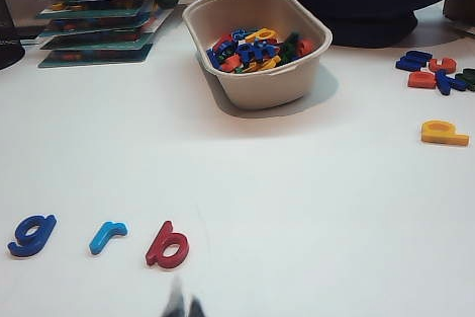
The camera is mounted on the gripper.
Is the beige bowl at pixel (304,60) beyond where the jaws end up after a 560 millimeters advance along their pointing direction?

No.

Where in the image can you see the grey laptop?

No grey laptop in view.

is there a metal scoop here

No.

